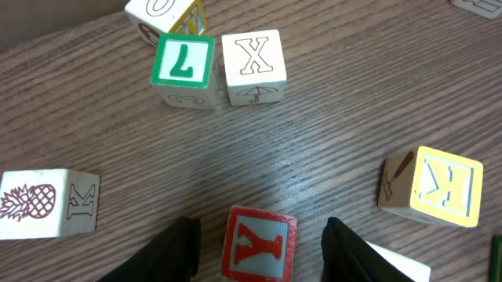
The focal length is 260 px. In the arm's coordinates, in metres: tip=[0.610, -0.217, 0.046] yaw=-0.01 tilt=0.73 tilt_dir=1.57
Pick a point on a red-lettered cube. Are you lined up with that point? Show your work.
Red-lettered cube: at (260, 239)
Going straight down, the gripper lands at: (250, 229)
Gap right in the image ≈ 0.005 m
Gap up in the image ≈ -0.004 m
Image right, in the arm's axes = (cos(yaw), sin(yaw)) = (cos(-0.01), sin(-0.01)) = (1.000, -0.010)
Image up, in the arm's axes = (-sin(yaw), cos(yaw)) = (0.010, 1.000)
Move = gap right * image right + gap up * image up = 0.005 * (1.000, -0.010) + (-0.004) * (0.010, 1.000) = (0.005, -0.004) m
Target = tip + move = (0.610, -0.217) + (0.005, -0.004) = (0.615, -0.221) m
Length of the move = sqrt(0.005^2 + (-0.004)^2) = 0.006 m
Lined up (within 0.02 m)? 0.006 < 0.02, so yes
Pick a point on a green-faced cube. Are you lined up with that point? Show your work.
Green-faced cube: at (185, 73)
Going straight down, the gripper lands at: (250, 229)
Gap right in the image ≈ -0.033 m
Gap up in the image ≈ 0.074 m
Image right, in the arm's axes = (cos(yaw), sin(yaw)) = (cos(-0.01), sin(-0.01)) = (1.000, -0.010)
Image up, in the arm's axes = (-sin(yaw), cos(yaw)) = (0.010, 1.000)
Move = gap right * image right + gap up * image up = -0.033 * (1.000, -0.010) + 0.074 * (0.010, 1.000) = (-0.032, 0.074) m
Target = tip + move = (0.610, -0.217) + (-0.032, 0.074) = (0.578, -0.143) m
Length of the move = sqrt((-0.032)^2 + 0.074^2) = 0.081 m
Lined up (within 0.02 m)? 0.081 >= 0.02, so no
